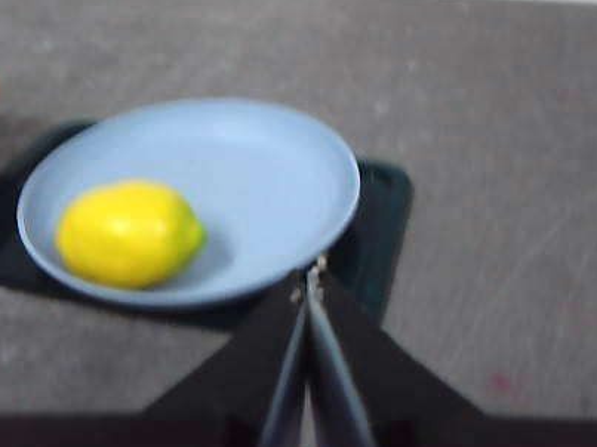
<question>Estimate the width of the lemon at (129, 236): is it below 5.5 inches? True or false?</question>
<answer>True</answer>
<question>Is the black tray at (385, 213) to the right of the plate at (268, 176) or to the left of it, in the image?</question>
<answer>Right</answer>
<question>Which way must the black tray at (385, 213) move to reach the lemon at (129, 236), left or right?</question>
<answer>Left</answer>
